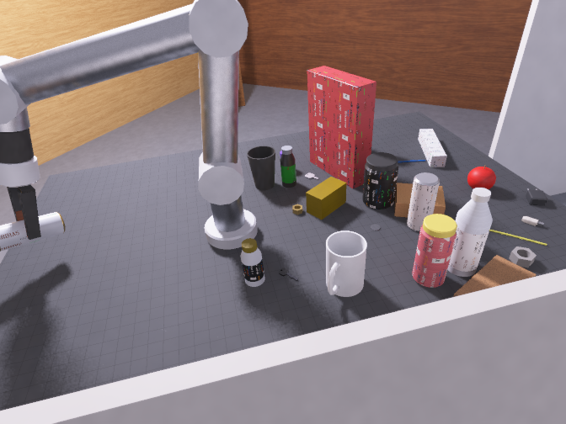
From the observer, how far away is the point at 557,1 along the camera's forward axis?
5.477 ft

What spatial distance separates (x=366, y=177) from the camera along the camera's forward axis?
3.039ft

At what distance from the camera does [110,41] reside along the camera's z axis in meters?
0.627

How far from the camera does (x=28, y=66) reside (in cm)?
64.0

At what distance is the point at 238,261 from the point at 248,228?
84 mm

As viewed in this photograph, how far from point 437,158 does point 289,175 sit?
1.437ft

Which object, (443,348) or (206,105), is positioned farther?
(206,105)

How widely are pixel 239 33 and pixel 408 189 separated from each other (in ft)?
1.858

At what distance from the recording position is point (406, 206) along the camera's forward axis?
35.66 inches

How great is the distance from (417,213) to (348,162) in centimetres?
25.3

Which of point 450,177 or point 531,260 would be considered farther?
point 450,177

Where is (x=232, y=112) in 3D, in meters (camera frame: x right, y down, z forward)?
(-0.097, -0.194, 0.720)

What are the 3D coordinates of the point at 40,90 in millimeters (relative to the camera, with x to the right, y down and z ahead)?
(-435, -218, 659)

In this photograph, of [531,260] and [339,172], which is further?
[339,172]

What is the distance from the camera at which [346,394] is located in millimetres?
331

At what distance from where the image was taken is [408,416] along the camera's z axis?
1.272 ft

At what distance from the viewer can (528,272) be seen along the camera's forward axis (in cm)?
71.3
